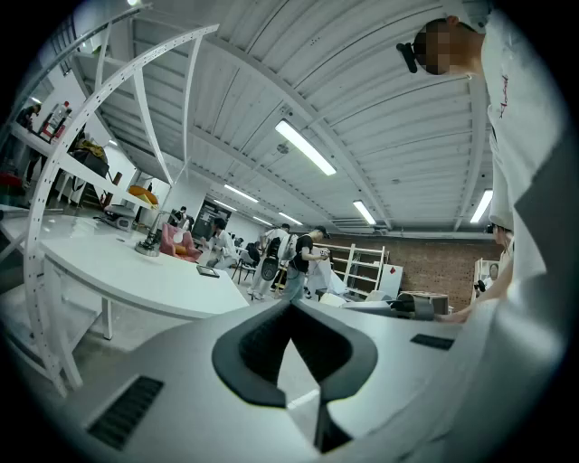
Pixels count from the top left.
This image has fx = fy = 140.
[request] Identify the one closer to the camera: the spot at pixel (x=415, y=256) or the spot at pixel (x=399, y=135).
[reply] Should be the spot at pixel (x=399, y=135).
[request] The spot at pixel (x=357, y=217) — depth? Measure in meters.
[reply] Approximately 4.13 m.
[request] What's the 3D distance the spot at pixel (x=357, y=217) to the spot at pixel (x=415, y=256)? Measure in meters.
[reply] Estimated: 2.11 m.
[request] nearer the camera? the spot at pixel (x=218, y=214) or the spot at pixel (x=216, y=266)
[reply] The closer one is the spot at pixel (x=216, y=266).
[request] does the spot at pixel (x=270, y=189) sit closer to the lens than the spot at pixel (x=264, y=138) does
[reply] no
